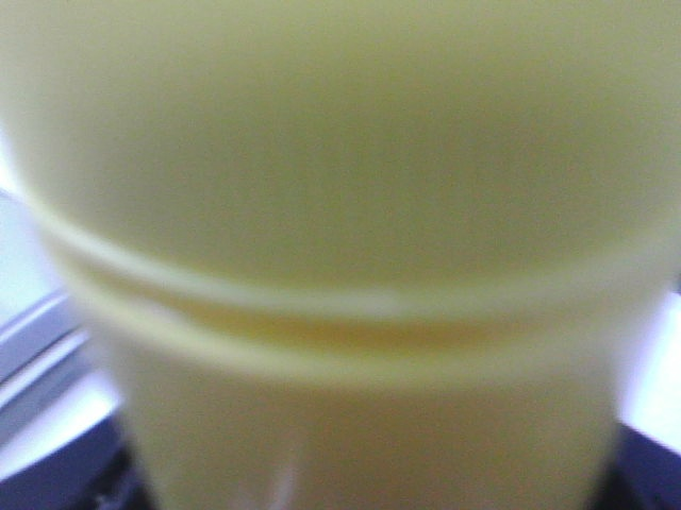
In the pointing direction, the distance still to close between the jaws and the cup seen at (360, 238) is 4 cm.
Aligning the fingers with the cup seen at (360, 238), as seen in the wrist camera, takes a vertical move of 2 cm up.
